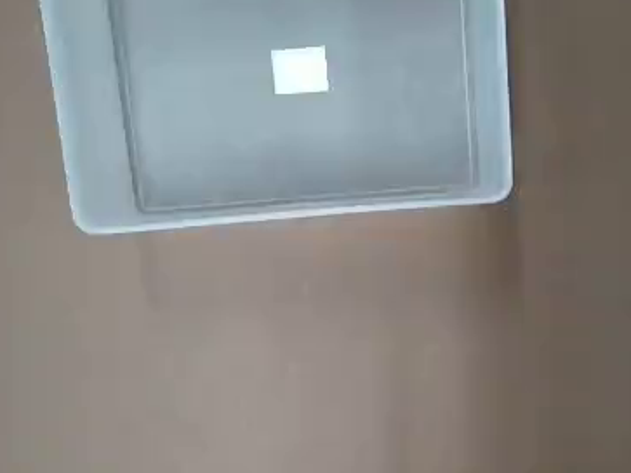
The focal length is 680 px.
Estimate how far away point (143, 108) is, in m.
0.574
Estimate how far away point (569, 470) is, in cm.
63.9
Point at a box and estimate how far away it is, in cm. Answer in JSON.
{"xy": [277, 72], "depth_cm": 57.1}
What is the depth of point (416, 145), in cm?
58.5
